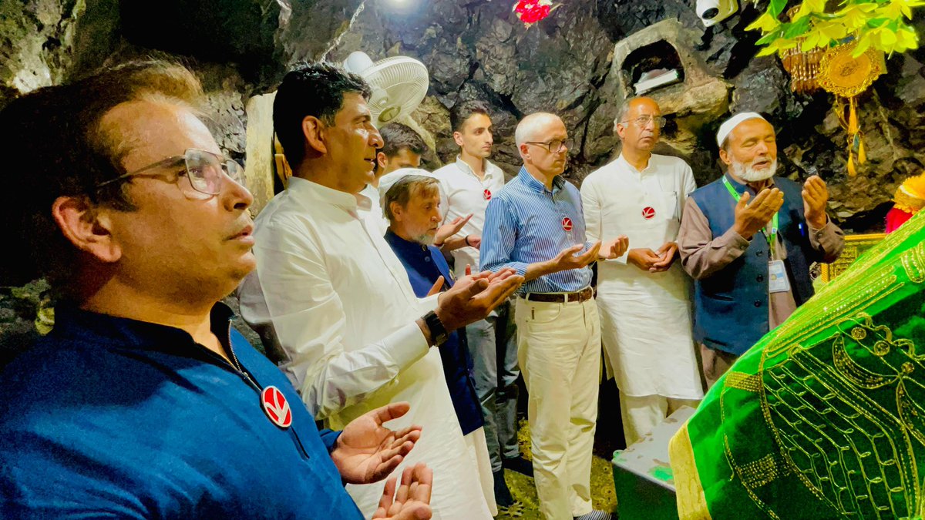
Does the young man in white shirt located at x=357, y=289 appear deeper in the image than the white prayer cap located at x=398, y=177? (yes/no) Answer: No
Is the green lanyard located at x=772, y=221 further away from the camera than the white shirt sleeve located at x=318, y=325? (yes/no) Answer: Yes
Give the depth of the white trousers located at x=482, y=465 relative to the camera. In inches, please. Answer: Around 51.4 inches.
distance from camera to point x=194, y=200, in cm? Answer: 62.2 centimeters from the camera.
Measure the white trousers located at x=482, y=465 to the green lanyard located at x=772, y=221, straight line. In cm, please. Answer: 112.0 centimeters or so.
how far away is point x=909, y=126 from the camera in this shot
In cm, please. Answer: Its depth is about 217.6 centimeters.
